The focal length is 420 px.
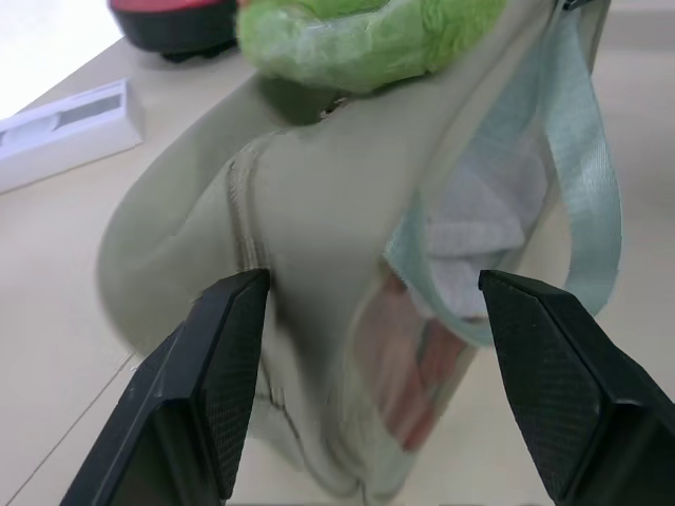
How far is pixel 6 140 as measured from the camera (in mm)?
375

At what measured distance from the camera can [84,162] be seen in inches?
15.22

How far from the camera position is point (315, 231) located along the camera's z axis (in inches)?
3.50

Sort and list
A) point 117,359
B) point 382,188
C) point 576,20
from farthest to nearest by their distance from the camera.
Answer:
point 117,359
point 576,20
point 382,188

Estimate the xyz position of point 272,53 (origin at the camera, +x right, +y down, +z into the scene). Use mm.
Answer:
(-16, -50, 102)

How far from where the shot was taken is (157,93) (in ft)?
1.465

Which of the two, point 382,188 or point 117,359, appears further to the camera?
point 117,359

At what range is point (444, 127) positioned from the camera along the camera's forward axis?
97 mm

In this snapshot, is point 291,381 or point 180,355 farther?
point 291,381

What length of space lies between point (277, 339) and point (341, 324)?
2.0 cm

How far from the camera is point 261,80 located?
4.91 inches

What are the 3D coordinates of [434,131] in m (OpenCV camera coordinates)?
(0.022, -0.028, 0.094)

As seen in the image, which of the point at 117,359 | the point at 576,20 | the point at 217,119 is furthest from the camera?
the point at 117,359

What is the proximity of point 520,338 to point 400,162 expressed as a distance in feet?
0.146

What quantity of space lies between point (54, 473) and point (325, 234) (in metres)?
0.232

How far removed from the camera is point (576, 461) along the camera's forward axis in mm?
65

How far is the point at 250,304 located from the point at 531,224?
20.2 cm

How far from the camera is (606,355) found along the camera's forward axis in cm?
6.4

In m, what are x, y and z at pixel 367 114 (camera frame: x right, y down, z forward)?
(0.007, -0.033, 0.096)

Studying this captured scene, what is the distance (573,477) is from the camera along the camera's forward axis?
2.59 inches

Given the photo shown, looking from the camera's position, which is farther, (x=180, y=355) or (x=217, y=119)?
(x=217, y=119)

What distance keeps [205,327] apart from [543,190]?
0.227 metres
